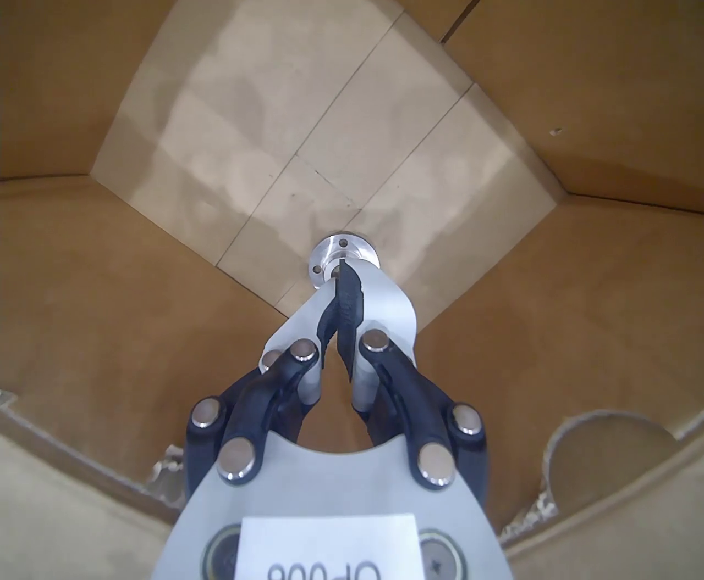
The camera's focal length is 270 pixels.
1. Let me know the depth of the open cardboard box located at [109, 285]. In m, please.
0.138 metres
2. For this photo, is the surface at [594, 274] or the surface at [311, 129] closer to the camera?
the surface at [594, 274]
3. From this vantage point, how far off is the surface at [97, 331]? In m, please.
0.117 metres
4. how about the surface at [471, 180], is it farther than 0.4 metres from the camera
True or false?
false
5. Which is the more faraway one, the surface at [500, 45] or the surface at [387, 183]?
the surface at [387, 183]
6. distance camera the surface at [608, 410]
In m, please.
0.102 metres
